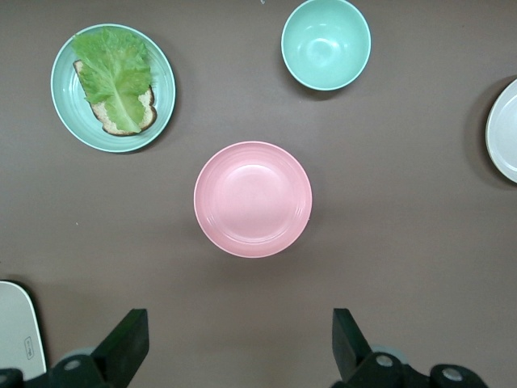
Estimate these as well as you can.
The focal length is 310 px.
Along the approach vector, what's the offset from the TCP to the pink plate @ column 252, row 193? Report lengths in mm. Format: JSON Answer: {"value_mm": 386}
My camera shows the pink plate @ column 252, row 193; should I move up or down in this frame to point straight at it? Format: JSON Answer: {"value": "up"}
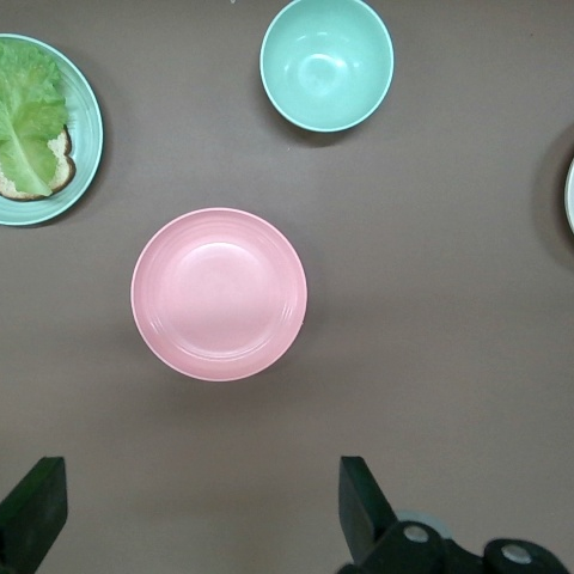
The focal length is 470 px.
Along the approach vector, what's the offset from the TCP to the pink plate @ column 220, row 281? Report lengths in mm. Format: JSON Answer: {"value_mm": 383}
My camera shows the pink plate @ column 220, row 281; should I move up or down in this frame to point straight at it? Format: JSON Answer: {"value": "up"}
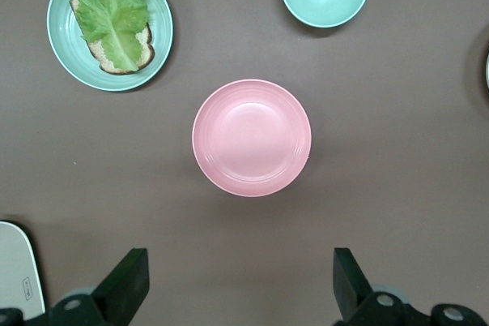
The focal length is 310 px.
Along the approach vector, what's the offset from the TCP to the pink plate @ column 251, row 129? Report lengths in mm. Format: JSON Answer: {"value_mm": 383}
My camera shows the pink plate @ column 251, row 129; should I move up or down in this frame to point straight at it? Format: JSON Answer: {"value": "up"}
